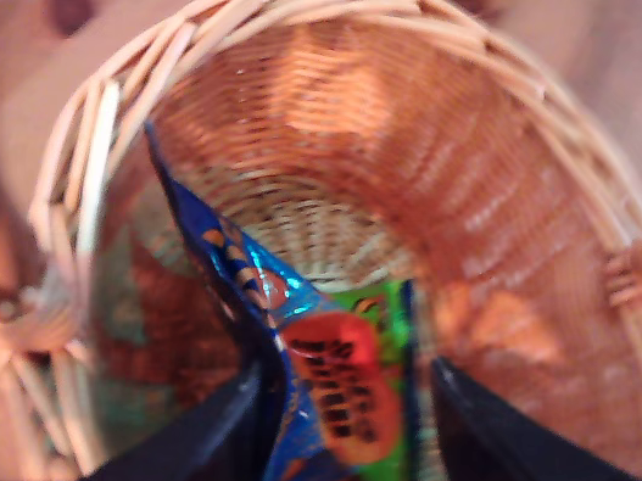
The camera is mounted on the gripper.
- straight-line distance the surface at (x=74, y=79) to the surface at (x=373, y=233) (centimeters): 17.3
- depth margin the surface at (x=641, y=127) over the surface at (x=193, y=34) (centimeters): 16.1
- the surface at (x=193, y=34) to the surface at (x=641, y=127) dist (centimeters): 28.1
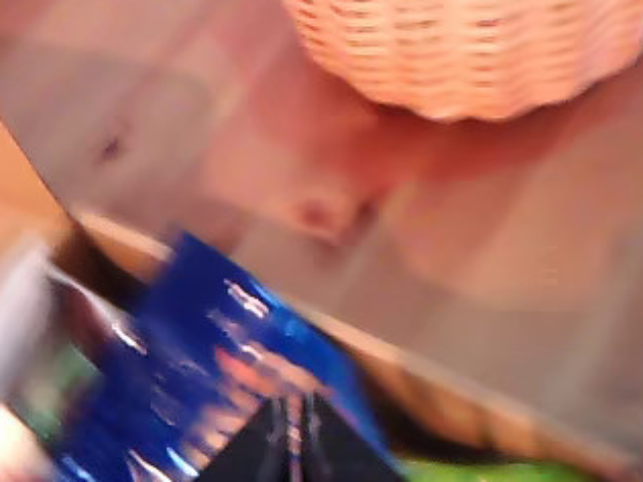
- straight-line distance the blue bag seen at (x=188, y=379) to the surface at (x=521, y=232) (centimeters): 16.1
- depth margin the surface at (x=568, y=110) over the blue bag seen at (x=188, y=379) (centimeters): 13.1
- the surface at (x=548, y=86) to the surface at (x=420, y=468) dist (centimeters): 16.6
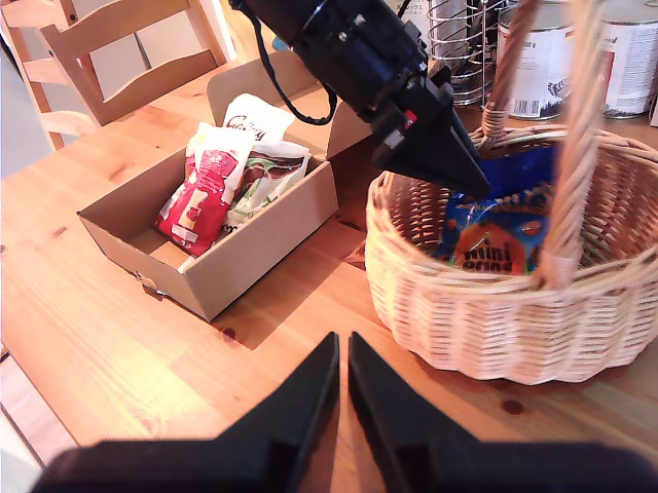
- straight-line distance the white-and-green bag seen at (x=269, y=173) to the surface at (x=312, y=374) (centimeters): 42.2
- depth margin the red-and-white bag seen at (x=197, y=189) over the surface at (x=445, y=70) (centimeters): 18.8
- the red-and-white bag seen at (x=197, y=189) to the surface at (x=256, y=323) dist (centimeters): 17.6
